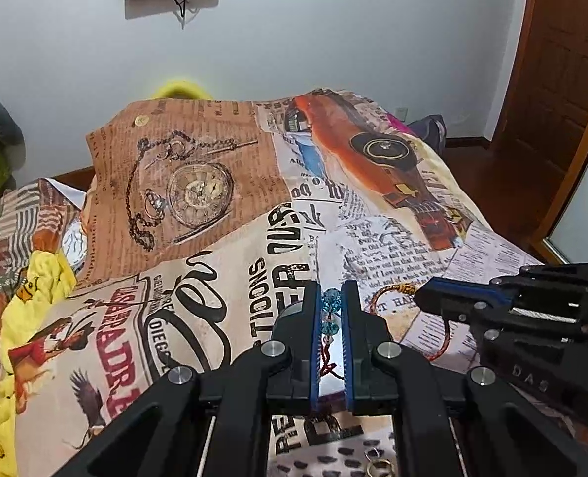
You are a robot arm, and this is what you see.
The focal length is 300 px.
So how far away from us is the point at (x=91, y=206) in this picture? In centimeters, please.
~51.8 centimeters
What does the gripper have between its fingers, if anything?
It has a strand of blue-green beads with some red cord between its fingers.
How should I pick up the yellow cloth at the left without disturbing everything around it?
Pinch a loose fold and lift it slowly so it doesn't drag the nearby fabric along.
Depth check: which is nearer the camera, the point at (x=394, y=292) or the point at (x=408, y=63)?
the point at (x=394, y=292)
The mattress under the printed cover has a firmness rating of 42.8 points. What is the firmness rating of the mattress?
42.8 points
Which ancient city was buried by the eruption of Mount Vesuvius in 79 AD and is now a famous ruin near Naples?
Pompeii
Range to the bedspread at (x=185, y=291)? In centimeters, please.
~31.2 centimeters
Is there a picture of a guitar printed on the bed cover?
Yes, a guitar is printed on it near the top right.
